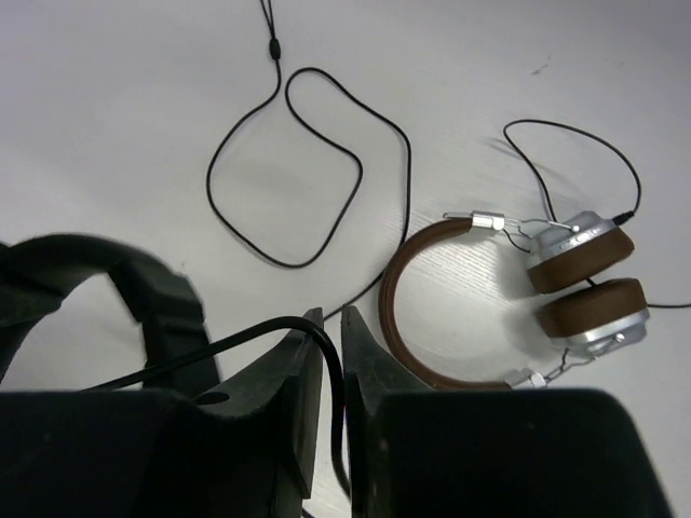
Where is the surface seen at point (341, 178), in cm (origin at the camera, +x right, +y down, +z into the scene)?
(-0.5, -7.7, 39.5)

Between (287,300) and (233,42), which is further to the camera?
(233,42)

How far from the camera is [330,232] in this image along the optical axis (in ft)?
1.266

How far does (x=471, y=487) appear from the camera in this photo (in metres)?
0.033

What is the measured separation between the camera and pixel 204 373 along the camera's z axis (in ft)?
0.509

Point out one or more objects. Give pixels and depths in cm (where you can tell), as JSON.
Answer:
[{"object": "headphones", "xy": [397, 292], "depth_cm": 38.0}, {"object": "thin black cable", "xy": [270, 329]}]

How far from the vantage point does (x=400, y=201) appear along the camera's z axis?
0.392m

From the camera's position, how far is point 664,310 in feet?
1.239

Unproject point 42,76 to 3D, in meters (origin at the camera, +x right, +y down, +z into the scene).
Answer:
(-0.295, -0.180, 0.408)

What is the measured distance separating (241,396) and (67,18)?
50.1cm

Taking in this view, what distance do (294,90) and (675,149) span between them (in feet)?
1.201

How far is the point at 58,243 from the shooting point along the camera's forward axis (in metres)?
0.170

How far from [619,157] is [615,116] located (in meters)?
0.041

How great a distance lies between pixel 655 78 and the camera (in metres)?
0.410

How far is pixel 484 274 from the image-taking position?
38.2cm

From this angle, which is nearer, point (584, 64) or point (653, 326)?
point (653, 326)

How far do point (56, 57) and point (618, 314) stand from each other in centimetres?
54.5

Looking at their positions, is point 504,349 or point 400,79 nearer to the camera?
point 504,349
